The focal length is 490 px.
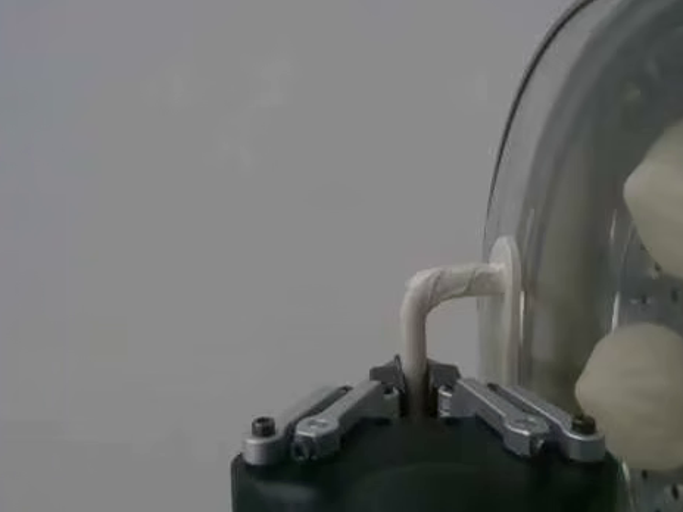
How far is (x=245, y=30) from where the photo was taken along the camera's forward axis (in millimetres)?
567

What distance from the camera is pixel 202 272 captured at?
51.0 centimetres

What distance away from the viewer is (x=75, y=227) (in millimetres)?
514

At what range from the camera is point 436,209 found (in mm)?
525

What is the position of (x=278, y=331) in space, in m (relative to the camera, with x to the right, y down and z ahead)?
(-0.062, 0.077, 0.501)

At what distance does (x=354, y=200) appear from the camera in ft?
1.731

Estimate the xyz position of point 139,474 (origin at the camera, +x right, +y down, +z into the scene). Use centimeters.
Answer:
(-19.0, 20.7, 47.2)

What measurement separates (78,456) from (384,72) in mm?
506

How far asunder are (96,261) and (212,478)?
0.802ft

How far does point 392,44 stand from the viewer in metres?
0.567

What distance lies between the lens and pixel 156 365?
491 mm

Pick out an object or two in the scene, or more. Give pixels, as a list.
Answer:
- glass cover (558, 177)

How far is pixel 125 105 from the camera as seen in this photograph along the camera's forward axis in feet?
1.771

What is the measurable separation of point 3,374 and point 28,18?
37.3 cm

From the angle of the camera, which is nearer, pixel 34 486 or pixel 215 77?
pixel 34 486

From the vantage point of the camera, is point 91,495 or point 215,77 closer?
point 91,495

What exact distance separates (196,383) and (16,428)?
0.166m
